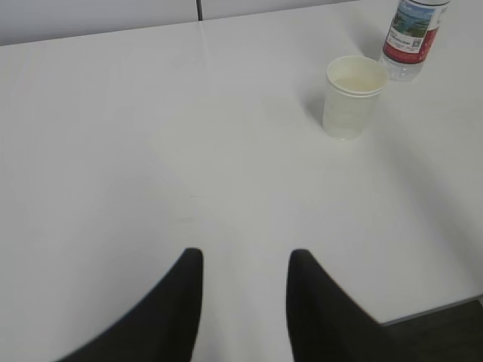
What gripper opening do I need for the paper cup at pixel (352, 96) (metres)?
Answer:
Roughly 0.06 m.
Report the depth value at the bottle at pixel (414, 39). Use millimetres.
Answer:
I'd estimate 505 mm.
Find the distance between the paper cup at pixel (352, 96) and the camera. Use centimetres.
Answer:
42 cm, roughly.
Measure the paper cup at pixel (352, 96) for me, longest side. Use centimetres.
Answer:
It comes to about 10 cm.
